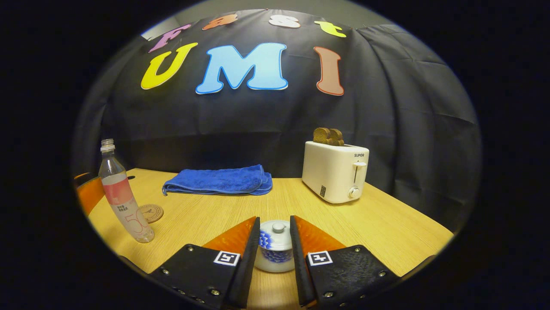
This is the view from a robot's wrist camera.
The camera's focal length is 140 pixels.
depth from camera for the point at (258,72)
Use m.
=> 0.426
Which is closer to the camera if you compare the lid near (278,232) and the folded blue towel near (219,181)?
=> lid
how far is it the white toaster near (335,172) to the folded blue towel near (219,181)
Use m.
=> 0.339
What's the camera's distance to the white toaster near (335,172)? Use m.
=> 0.307
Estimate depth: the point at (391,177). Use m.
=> 0.477
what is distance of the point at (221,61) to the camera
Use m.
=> 0.387
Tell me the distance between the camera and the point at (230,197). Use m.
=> 0.361
